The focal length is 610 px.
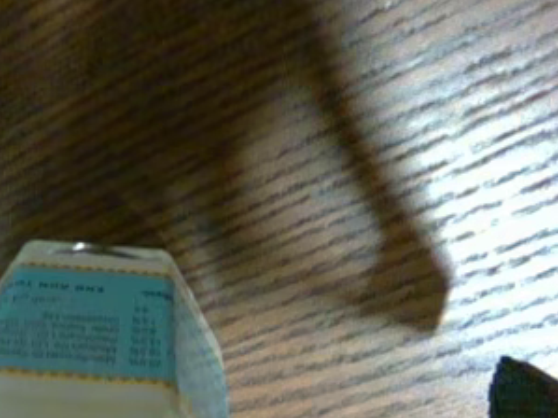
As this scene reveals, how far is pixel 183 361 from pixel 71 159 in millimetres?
34

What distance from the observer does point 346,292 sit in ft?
0.35

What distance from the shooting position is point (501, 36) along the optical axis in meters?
0.09

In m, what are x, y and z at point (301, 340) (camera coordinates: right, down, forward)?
(0.003, 0.023, 0.112)

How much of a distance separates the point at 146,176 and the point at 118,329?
0.082 feet

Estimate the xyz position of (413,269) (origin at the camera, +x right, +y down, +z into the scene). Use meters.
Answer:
(0.022, 0.010, 0.108)

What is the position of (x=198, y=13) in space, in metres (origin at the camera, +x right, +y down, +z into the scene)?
(-0.011, -0.026, 0.080)

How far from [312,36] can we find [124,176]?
34 millimetres

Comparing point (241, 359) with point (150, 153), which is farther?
point (241, 359)

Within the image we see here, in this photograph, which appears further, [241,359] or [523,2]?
[241,359]

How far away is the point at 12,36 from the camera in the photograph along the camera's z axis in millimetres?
76

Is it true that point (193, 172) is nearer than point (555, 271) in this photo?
Yes

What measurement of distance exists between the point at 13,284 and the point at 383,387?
0.239ft

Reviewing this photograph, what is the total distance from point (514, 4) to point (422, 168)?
26 millimetres

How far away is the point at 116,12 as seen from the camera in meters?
0.08

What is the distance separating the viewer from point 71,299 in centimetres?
7.9

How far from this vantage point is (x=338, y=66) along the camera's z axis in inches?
3.43

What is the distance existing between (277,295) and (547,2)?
59 millimetres

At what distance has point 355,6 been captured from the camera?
0.273 feet

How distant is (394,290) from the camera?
109 mm

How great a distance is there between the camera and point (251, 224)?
0.10 meters
